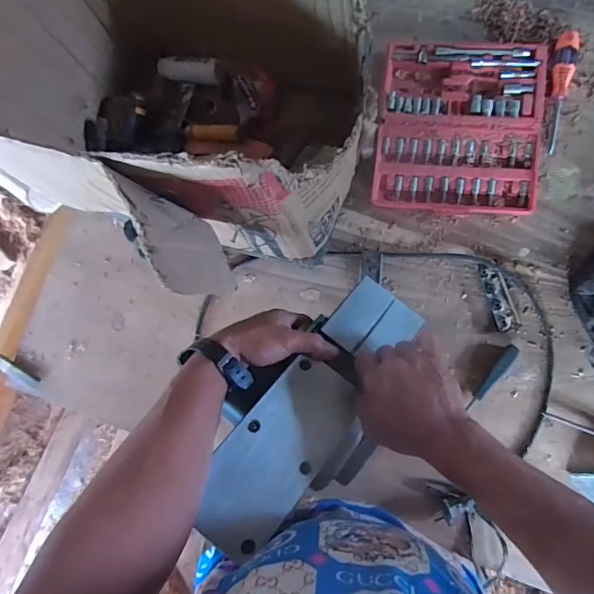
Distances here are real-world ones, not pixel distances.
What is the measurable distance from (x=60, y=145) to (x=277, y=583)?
671 mm

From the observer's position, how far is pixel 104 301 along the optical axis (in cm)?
75.8

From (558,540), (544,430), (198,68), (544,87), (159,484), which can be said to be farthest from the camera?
(198,68)

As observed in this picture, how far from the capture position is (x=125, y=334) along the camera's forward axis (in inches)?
29.10

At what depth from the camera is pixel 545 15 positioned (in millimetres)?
660

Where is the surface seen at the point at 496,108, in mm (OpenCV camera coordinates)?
(301, -278, 643)

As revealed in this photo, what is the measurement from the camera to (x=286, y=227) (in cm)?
55.7

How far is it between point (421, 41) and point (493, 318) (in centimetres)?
44.6

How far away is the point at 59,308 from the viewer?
2.538 feet

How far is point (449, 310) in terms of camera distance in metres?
0.631

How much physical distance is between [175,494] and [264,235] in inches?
12.78

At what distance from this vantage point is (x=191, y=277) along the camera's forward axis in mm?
479

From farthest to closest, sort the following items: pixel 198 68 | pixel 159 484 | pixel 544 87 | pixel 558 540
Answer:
1. pixel 198 68
2. pixel 544 87
3. pixel 159 484
4. pixel 558 540

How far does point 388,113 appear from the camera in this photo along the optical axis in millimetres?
678

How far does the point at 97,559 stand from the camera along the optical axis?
323 mm

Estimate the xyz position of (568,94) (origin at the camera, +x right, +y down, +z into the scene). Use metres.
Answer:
(0.412, -0.303, 0.638)

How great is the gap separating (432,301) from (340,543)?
385 mm

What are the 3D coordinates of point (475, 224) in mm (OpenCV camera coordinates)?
(273, -107, 644)

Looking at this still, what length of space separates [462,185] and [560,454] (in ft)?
1.341

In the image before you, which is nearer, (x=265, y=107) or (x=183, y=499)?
(x=183, y=499)

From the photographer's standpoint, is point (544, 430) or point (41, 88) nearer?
point (544, 430)

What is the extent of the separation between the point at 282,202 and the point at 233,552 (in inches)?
14.18

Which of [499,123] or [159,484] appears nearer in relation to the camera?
[159,484]
